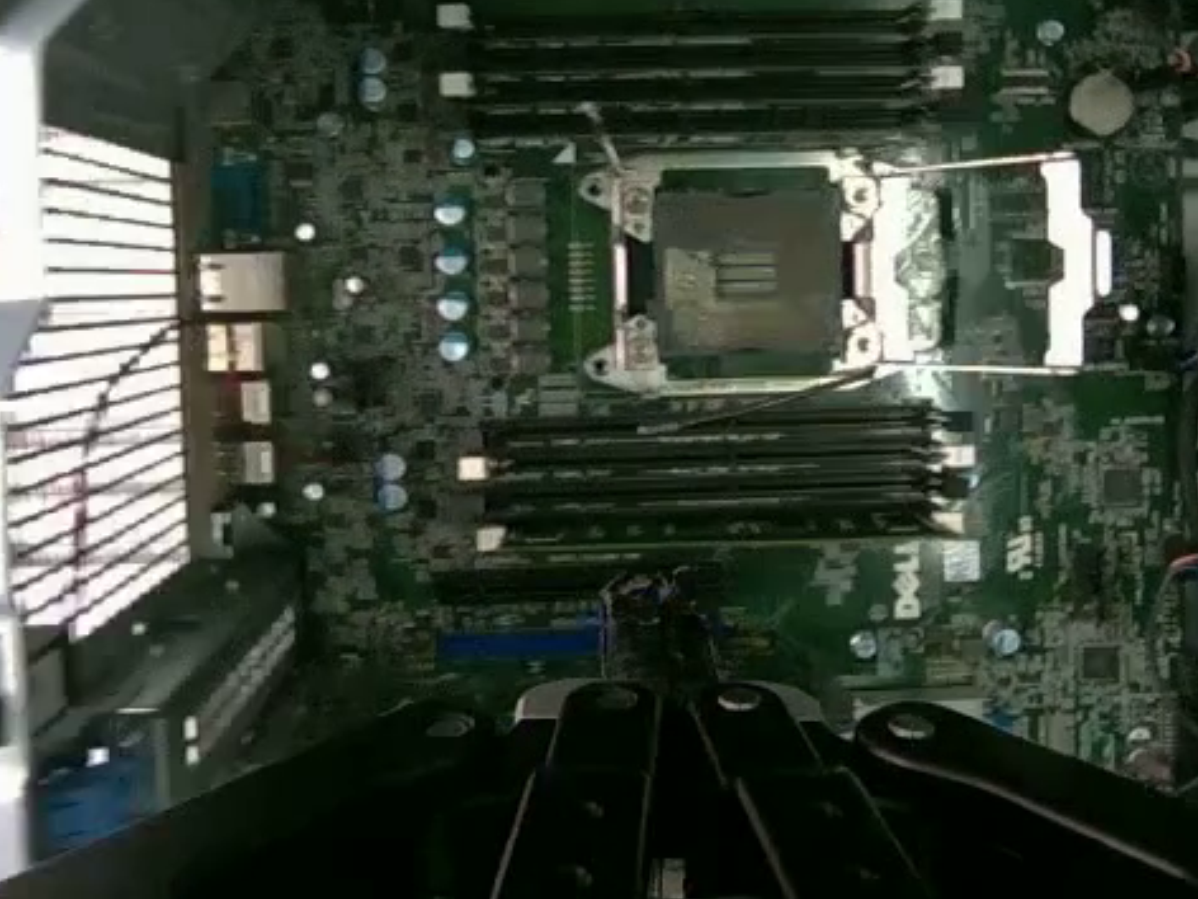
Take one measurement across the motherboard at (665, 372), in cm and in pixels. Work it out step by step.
Physical span: about 29.9 cm
Edges: (209, 366), (1176, 379)
Apparent span = sqrt((1176 - 209)^2 + (379 - 366)^2) = 967 px
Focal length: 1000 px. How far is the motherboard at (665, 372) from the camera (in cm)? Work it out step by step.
Depth = focal length * physical span / apparent span = 1000 * 29.9 / 967 = 30.9 cm
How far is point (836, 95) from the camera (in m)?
0.311
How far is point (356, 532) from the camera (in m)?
0.314
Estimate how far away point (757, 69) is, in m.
0.311
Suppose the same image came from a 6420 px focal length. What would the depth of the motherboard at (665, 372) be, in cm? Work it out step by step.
Depth = focal length * physical span / apparent span = 6420 * 29.9 / 967 = 198.5 cm
